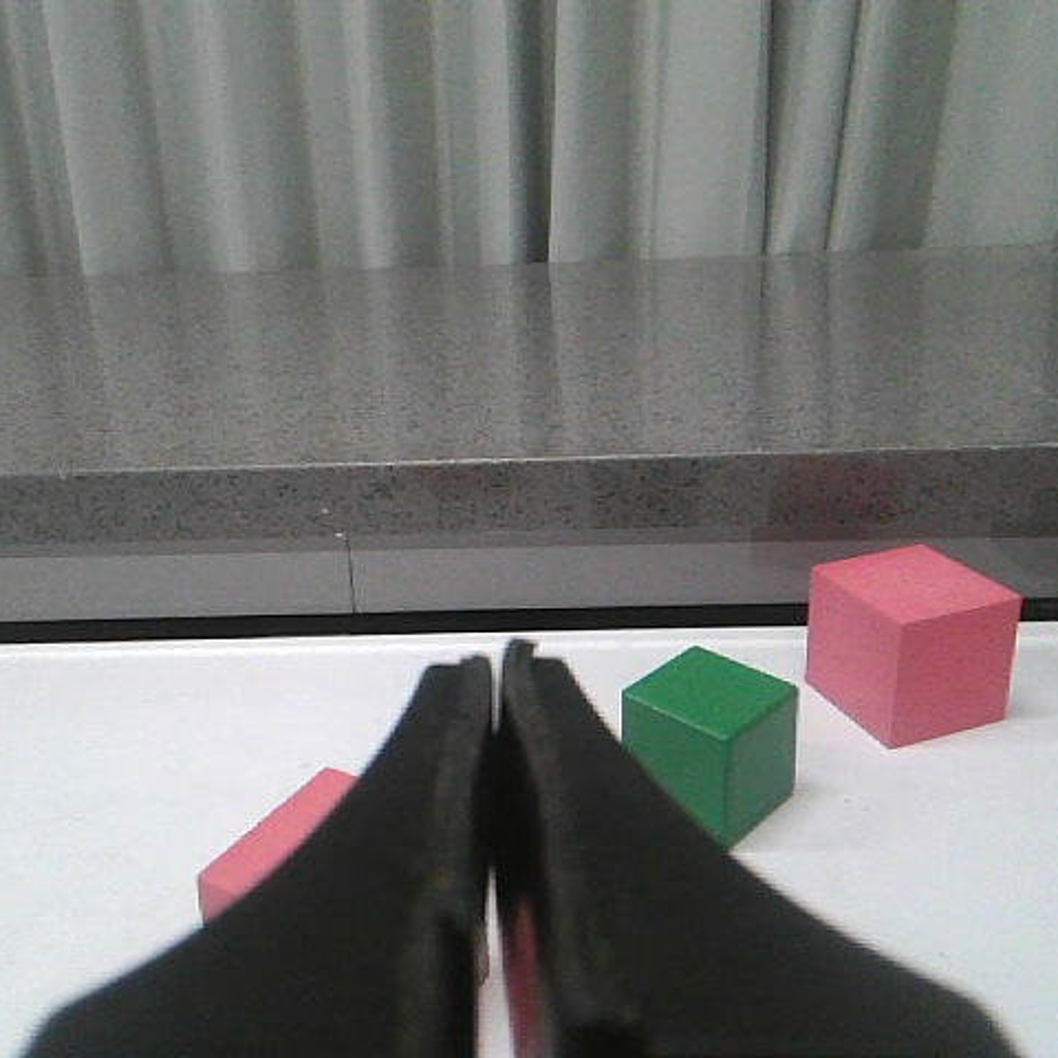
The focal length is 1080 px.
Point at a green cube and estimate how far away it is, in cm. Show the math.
Pixel: (713, 741)
Edge pixels: (659, 666), (788, 796)
Apparent size = √((788 − 659)² + (796 − 666)²) = 183 px
Real size ≈ 6.9 cm
Depth = focal length × real size ÷ apparent size = 1080 × 6.9 ÷ 183 = 40.7 cm
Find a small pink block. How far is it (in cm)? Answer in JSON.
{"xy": [283, 829], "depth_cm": 33.1}
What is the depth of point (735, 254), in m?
1.064
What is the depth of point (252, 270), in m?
1.087
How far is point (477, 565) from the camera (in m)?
0.561
